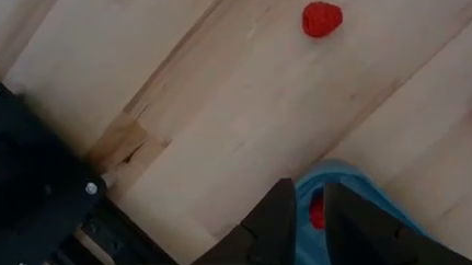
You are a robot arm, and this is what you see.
Looking down the gripper's axis, how far ahead of the tips is the small red berry @ x=323, y=18 (millimeters)? Use a full sentence.
Answer:
Along where the gripper points, the separation between its tips and the small red berry @ x=323, y=18 is 148 millimetres.
sideways move needed to align with the small red berry @ x=323, y=18 (millimeters)? Use a full sentence.
Answer:
The left-right offset of the small red berry @ x=323, y=18 with respect to the end effector is 20 millimetres to the right.
Identify whether the end effector should move up or down in the wrist image to point at the small red berry @ x=323, y=18. Use a full sentence.
Answer:
Per the wrist feed, pointing the jaws at the small red berry @ x=323, y=18 needs a move up.
